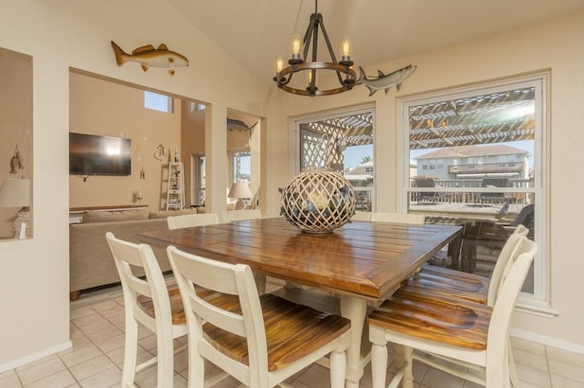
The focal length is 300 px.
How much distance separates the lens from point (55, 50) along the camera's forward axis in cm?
207

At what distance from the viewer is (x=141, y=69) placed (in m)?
2.55

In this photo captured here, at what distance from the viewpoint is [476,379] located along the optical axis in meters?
1.46

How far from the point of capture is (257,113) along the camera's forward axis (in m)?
3.62

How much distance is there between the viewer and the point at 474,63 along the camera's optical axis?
2443 mm

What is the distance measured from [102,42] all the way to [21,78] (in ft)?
11.1

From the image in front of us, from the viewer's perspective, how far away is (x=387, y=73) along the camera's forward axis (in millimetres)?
2916

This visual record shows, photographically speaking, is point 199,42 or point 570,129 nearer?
point 570,129

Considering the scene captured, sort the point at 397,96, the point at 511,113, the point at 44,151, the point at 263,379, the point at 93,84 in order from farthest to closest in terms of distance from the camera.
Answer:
1. the point at 93,84
2. the point at 397,96
3. the point at 511,113
4. the point at 44,151
5. the point at 263,379

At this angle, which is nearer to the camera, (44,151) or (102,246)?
(44,151)

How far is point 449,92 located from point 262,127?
2.13m

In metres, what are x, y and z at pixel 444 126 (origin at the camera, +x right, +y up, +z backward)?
(1.38, 0.61, -2.71)

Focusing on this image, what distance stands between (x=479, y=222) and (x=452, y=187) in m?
0.37

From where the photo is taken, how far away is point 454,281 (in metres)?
1.67

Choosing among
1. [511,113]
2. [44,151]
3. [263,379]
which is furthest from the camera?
[511,113]

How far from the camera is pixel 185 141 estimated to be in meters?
7.54

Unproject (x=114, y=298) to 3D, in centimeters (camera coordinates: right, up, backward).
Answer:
(-178, -105, -303)

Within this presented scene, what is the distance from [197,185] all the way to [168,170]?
0.86 meters

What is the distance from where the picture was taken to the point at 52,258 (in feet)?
6.81

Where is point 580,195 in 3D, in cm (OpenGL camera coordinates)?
(198, -1, -203)

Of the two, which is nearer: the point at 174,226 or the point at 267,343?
the point at 267,343

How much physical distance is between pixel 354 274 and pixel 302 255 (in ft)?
0.96

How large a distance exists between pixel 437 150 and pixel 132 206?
6026mm
